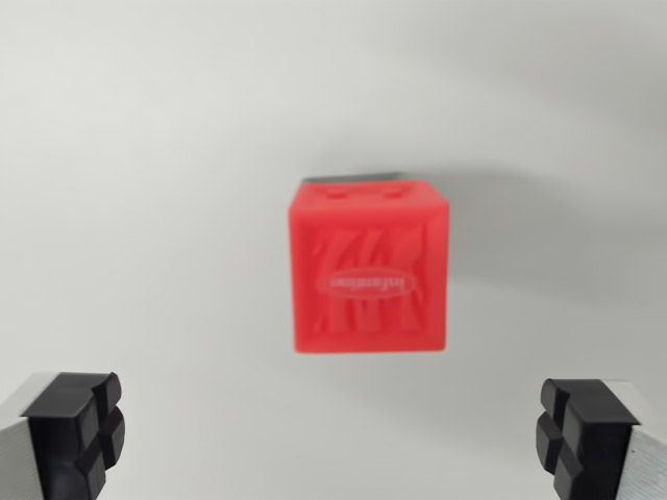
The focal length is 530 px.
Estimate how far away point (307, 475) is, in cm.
32.7
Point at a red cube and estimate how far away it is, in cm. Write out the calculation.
Pixel: (371, 239)
Edge pixels: (292, 266), (446, 266)
Apparent size = 446 - 292 = 154 px
Real size: about 5.3 cm
Distance = focal length * real size / apparent size = 530 * 5.3 / 154 = 18.2 cm
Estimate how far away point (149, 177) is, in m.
0.280
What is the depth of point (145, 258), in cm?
29.3
